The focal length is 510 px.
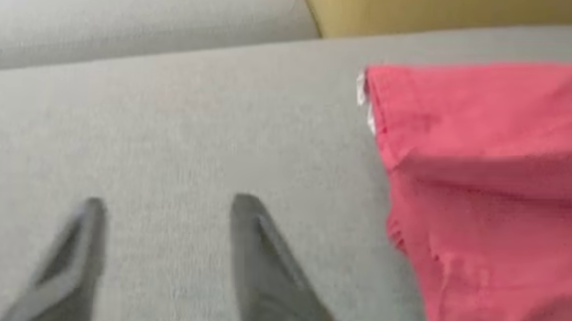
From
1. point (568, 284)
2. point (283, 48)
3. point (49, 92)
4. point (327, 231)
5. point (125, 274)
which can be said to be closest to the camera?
point (568, 284)

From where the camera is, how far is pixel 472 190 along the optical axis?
20.5cm

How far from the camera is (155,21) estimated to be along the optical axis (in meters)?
0.633

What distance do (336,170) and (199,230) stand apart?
8.7 cm

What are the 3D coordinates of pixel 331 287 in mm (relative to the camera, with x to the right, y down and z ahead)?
(19, 56, 233)

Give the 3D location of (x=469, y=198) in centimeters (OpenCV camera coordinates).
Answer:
(6.4, 1.4, 20.4)

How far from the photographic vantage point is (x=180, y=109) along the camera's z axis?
0.353 m

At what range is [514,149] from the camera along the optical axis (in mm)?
183

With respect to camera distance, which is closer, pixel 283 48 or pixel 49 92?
pixel 49 92

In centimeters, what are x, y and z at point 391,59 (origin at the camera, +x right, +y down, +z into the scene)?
(7.9, -7.8, 42.8)

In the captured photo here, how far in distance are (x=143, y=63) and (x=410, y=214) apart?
301mm

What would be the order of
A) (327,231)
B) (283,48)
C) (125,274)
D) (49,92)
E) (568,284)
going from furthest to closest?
1. (283,48)
2. (49,92)
3. (327,231)
4. (125,274)
5. (568,284)

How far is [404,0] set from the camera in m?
0.596

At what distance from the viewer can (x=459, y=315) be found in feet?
0.576

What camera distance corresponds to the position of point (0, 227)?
0.251 m

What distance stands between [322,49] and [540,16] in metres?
0.293

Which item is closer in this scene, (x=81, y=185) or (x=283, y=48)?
(x=81, y=185)

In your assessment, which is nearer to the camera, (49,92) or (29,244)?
(29,244)

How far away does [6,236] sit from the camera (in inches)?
9.71

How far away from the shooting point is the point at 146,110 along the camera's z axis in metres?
0.353

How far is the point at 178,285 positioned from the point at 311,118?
156 mm

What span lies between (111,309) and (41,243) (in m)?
0.059

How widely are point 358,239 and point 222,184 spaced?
7.7cm
